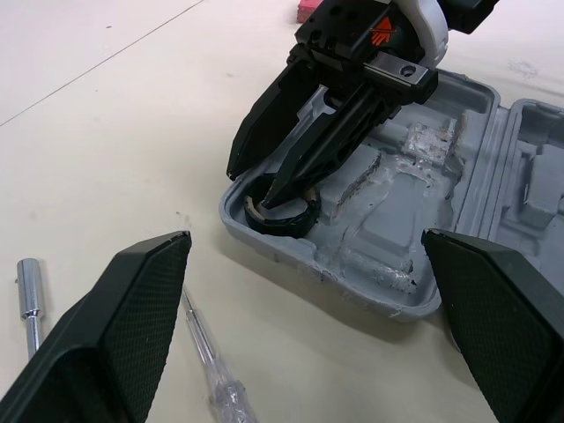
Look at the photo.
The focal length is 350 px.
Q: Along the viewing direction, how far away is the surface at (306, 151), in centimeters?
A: 16.4 centimeters
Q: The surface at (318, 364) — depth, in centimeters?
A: 16.3 centimeters
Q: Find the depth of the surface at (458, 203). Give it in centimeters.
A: 18.9 centimeters
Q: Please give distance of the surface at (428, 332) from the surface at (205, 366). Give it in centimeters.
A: 10.8 centimeters
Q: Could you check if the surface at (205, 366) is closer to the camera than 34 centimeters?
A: yep
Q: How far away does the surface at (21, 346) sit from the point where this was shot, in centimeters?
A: 16.4 centimeters
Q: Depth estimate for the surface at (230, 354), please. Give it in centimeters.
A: 16.4 centimeters
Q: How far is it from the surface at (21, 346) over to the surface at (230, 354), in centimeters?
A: 10.0 centimeters
